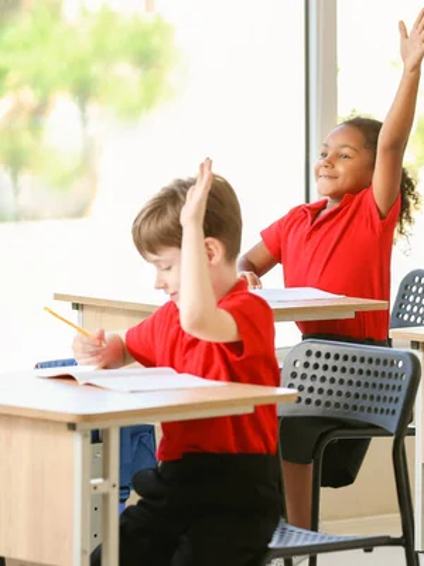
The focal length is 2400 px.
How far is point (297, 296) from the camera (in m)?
5.902
